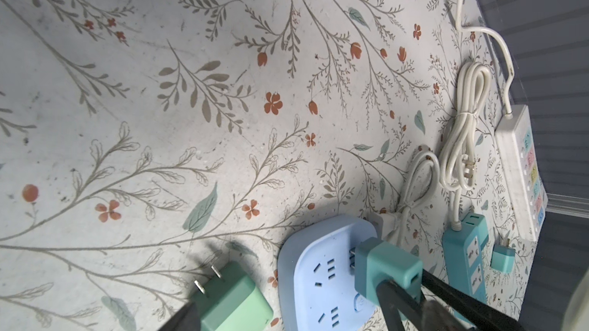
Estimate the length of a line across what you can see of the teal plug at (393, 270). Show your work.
Actual size ≈ 5.1 cm
Edges: (354, 273), (422, 269)
Size in the image = √((422 − 354)² + (273 − 269)²) = 68 px
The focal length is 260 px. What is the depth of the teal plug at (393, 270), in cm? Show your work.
Distance = focal length × actual size ÷ size in the image = 260 × 5.1 ÷ 68 = 19.5 cm
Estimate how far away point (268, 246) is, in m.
0.213
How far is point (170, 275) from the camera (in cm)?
17.1
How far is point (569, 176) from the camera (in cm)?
67.9
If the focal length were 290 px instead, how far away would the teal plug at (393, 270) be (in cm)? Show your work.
Distance = focal length × actual size ÷ size in the image = 290 × 5.1 ÷ 68 = 21.8 cm
